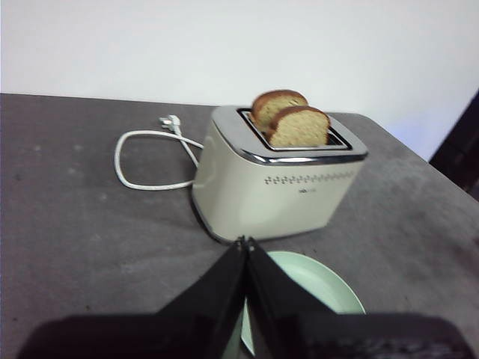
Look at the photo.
Straight-line distance, gripper fingertips to the bread at (299,127)?
a: 25.1 inches
b: 14.9 inches
b: 14.9 inches
